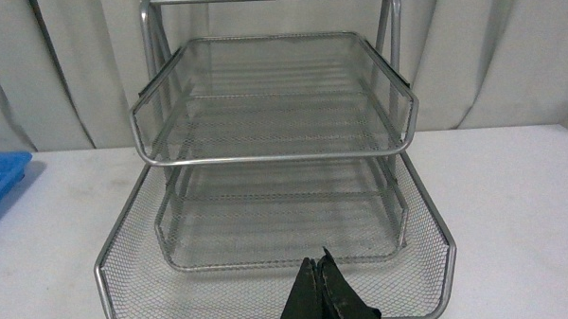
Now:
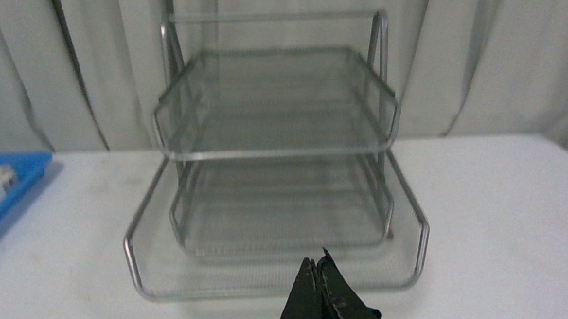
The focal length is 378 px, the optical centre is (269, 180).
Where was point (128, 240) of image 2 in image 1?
[99, 267]
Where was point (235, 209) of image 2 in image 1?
[230, 214]
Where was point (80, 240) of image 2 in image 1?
[59, 252]
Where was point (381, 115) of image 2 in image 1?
[392, 108]
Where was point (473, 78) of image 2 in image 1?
[490, 64]
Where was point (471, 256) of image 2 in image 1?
[495, 266]
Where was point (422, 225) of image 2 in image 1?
[448, 244]
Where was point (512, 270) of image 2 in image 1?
[542, 283]
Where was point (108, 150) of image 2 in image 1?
[93, 147]
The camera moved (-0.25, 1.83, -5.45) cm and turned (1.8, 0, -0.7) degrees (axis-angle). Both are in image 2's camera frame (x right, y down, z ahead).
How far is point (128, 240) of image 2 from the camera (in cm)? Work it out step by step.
Same point in image 1: (99, 267)
Lens distortion: small
Corrected for the turn = (99, 267) rotated by (-1.8, 0, 0.7) degrees = (97, 277)
Parallax in y = 277 − 240 = 37 px
Pixels from centre = 277 − 180 = 97 px
Depth = (focal length × move down − pixels from centre × move ahead) ÷ parallax = (378 × 1.83 − 97 × (-5.45)) ÷ 37 = (691.74 − (-528.65)) ÷ 37 = 1220.39 ÷ 37 = 33.0 cm
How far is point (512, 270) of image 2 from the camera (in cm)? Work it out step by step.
Same point in image 1: (542, 283)
Lens distortion: small
Corrected for the turn = (542, 283) rotated by (-1.8, 0, 0.7) degrees = (543, 299)
Parallax in x = 543 − 512 = 31 px
Pixels from centre = 543 − 269 = 274 px
Depth = (focal length × move right − pixels from centre × move ahead) ÷ parallax = (378 × (-0.25) − 274 × (-5.45)) ÷ 31 = (-94.5 − (-1493.3)) ÷ 31 = 1398.8 ÷ 31 = 45.1 cm
